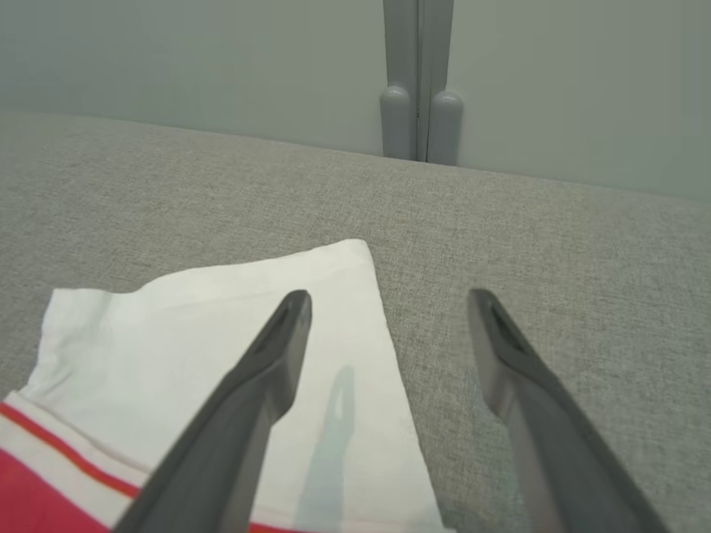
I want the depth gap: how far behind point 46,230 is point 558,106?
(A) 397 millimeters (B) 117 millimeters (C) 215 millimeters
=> C
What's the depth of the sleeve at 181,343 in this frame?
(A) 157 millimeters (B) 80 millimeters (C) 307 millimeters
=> A
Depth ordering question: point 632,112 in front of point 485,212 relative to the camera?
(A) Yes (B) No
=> B
